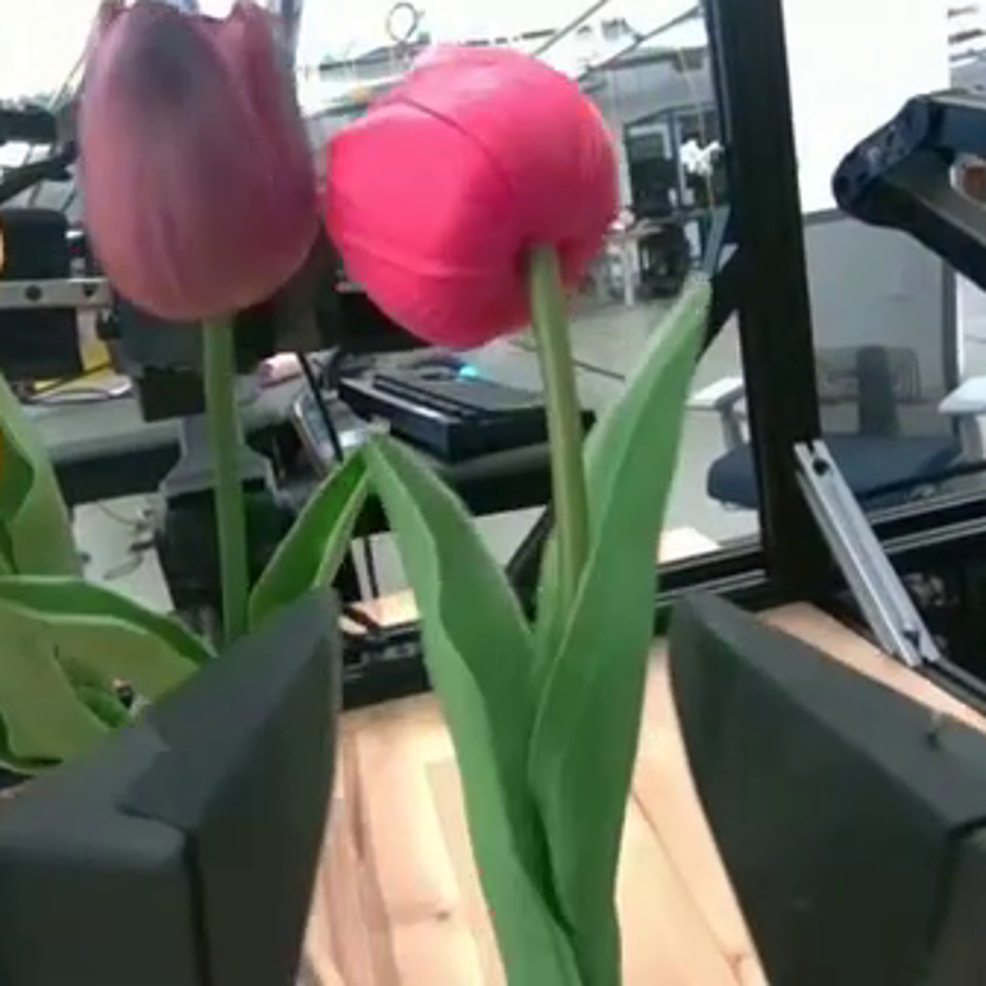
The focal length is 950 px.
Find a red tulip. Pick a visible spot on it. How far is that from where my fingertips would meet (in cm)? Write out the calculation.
Where the fingertips would meet: pixel (510, 633), depth ≈ 11.0 cm
Red tulip: pixel (468, 189), depth ≈ 12.4 cm
Ahead = object depth - fingertip depth = 12.4 - 11.0 = 1.4 cm
Right of the fingertips ≈ -0.4 cm
Down from the fingertips ≈ -5.5 cm
Straight-line distance = √(ahead² + right² + down²) = √(1.4² + (-0.4)² + (-5.5)²) = 5.7 cm
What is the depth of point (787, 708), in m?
0.078
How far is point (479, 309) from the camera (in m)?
0.131
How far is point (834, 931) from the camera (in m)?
0.072
